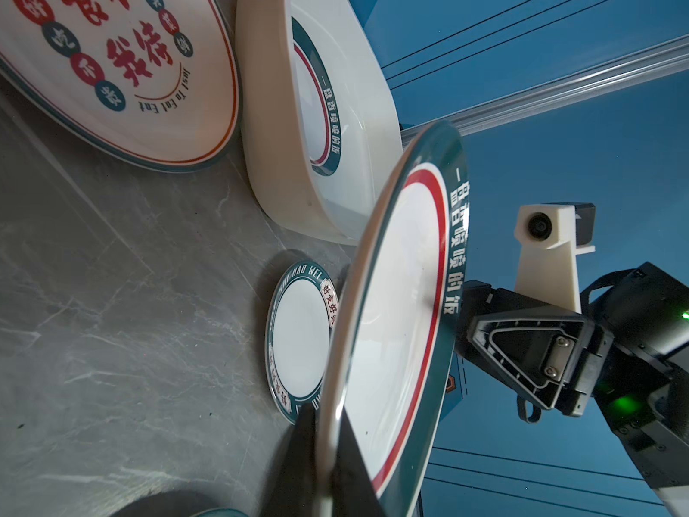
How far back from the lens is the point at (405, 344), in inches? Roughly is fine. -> Approx. 7 in.
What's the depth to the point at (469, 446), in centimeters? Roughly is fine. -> Approx. 74 cm.
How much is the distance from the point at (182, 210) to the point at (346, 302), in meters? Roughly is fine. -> Approx. 0.21 m.
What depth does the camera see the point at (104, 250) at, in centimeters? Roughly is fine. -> Approx. 17 cm.
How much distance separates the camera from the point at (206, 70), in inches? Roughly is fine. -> Approx. 10 in.
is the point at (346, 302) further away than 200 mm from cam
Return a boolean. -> False
